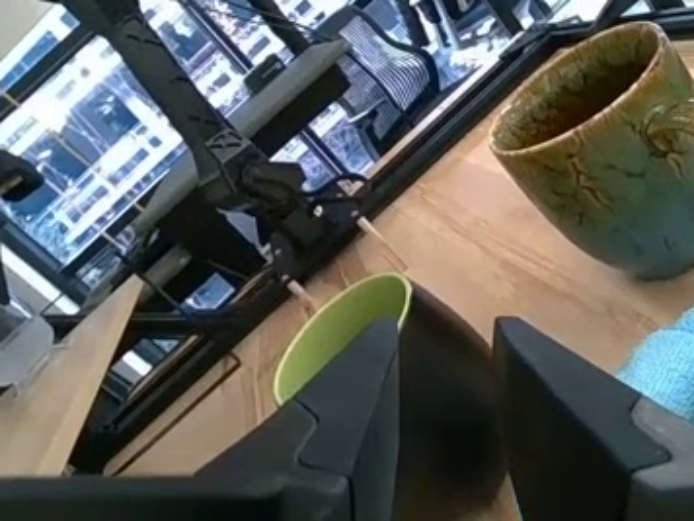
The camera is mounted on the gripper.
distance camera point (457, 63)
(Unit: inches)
130.0 in
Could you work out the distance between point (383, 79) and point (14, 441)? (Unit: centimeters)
263.6 cm
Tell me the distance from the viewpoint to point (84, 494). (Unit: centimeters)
3.6 cm
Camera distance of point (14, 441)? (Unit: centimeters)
44.4 cm
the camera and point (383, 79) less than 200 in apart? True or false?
true
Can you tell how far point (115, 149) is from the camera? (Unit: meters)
3.439 m
